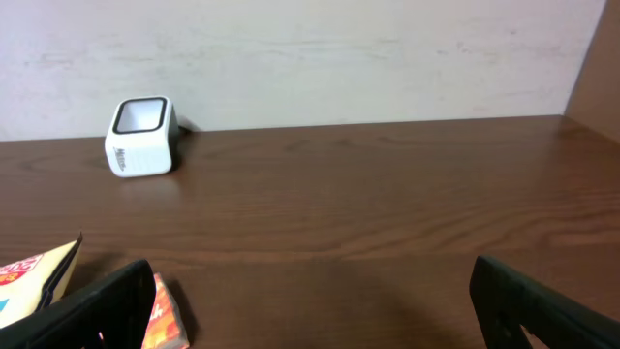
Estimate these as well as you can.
Operator: Looking down the gripper's axis, how far ahead of the tips is the yellow snack bag located at column 35, row 276?
Robot: 12.3 cm
Operator: Could you work out how far sideways the hand needs to shift to line up with the yellow snack bag located at column 35, row 276?
Robot: left 22.3 cm
